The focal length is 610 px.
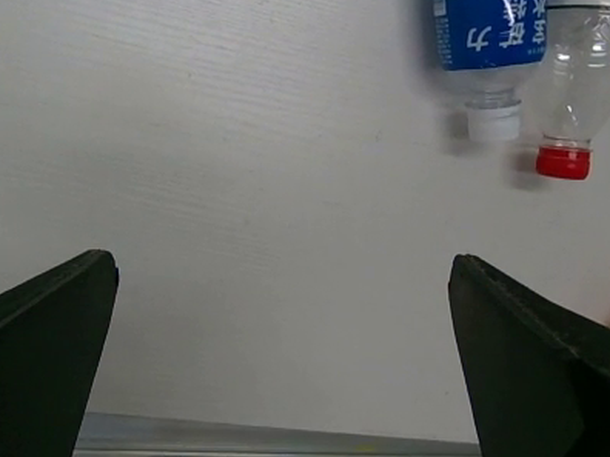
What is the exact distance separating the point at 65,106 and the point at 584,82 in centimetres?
30.2

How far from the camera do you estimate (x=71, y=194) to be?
339mm

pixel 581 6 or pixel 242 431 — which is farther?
pixel 242 431

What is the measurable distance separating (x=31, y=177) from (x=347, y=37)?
0.200 meters

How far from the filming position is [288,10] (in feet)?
1.142

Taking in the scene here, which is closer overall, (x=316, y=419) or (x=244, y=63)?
(x=244, y=63)

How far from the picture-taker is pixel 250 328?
38.4cm

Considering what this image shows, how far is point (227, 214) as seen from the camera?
364 millimetres

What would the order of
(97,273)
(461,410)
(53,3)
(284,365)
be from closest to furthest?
(97,273) → (53,3) → (284,365) → (461,410)

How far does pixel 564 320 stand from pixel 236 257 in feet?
0.934

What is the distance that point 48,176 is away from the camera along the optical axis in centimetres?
33.3

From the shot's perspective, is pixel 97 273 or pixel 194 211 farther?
pixel 194 211

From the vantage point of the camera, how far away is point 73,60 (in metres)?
0.324

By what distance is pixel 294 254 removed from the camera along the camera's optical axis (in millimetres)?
381

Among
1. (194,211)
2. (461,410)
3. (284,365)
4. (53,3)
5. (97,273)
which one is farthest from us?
(461,410)

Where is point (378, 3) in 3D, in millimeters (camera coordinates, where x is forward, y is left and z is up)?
(361, -45, 137)

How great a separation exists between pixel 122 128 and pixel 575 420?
303 millimetres

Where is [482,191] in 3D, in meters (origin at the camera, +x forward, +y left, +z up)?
(0.407, -0.120, 0.025)

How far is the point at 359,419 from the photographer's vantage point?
0.418 m

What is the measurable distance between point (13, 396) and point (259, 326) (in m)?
0.286

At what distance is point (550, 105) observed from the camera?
1.226ft

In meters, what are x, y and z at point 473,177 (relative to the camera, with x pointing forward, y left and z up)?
(0.403, -0.113, 0.034)

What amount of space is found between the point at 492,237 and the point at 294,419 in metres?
0.181
